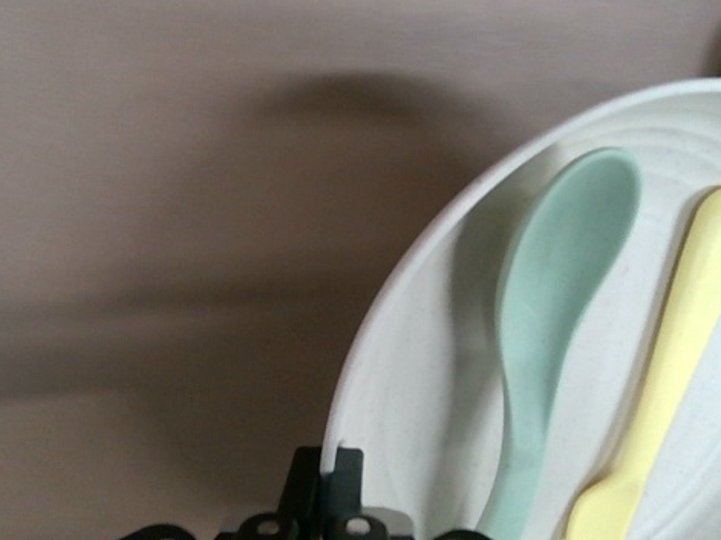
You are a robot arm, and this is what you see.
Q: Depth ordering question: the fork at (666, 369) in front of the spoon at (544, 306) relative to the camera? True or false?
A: False.
